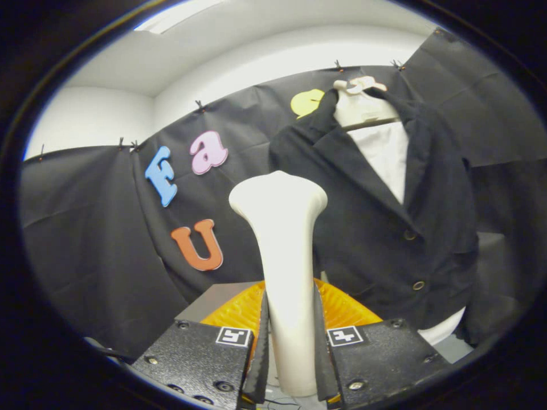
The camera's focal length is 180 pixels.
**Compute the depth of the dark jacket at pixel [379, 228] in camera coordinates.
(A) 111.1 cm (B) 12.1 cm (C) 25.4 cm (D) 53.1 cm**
C

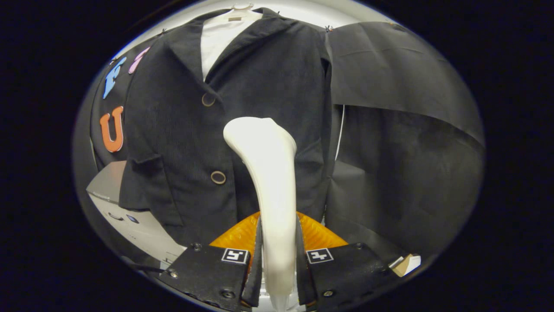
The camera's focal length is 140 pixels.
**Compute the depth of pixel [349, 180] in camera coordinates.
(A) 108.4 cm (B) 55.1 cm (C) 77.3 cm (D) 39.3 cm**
C

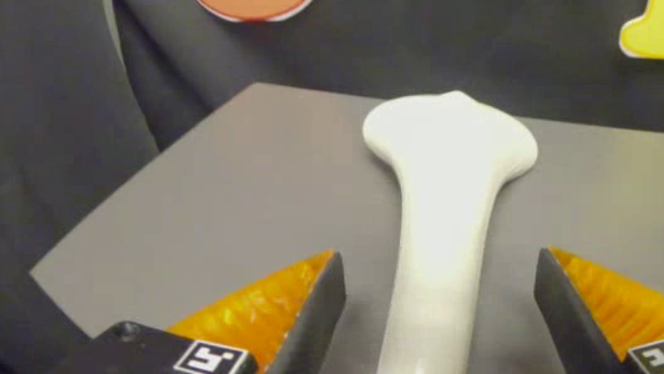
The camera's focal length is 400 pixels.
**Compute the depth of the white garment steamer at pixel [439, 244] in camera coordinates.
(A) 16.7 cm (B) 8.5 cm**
A

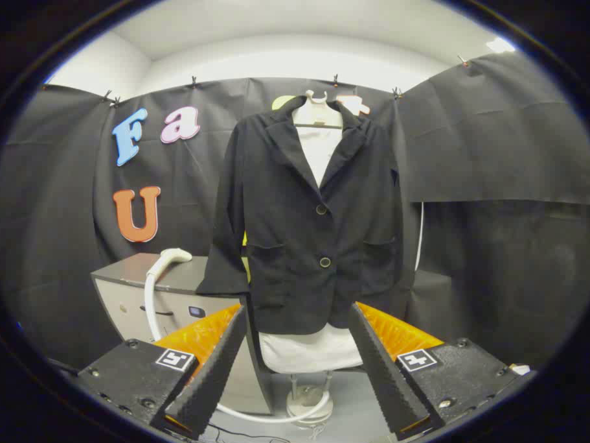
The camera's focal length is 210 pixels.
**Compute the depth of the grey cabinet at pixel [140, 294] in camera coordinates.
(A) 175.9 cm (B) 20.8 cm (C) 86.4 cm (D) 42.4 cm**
D

